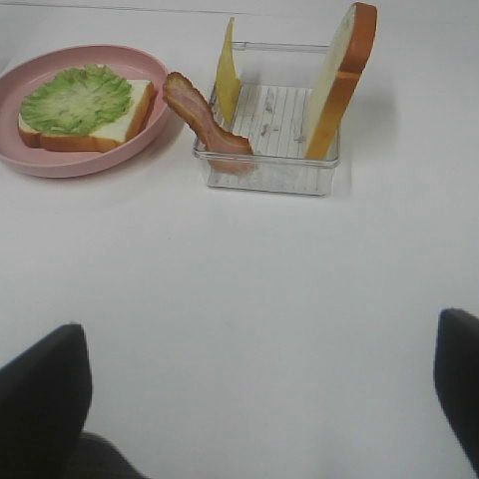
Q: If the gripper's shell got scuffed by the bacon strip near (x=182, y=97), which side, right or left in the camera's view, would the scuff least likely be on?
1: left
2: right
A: 2
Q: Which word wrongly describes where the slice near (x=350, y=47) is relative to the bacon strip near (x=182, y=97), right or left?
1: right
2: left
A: 2
